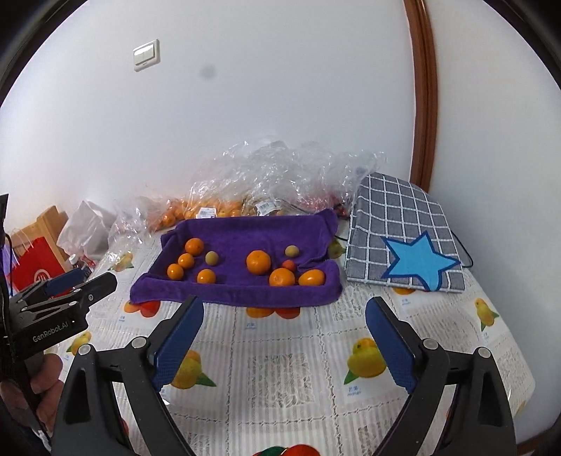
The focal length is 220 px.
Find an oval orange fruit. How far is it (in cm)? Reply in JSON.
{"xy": [314, 277], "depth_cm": 32.7}
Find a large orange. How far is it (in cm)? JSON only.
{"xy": [258, 262], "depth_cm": 36.3}
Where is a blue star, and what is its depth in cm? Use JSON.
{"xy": [417, 259], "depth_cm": 34.7}
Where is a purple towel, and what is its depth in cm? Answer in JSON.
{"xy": [234, 236], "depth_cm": 47.9}
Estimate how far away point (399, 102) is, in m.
0.489
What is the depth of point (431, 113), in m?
0.449
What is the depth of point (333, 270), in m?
0.330
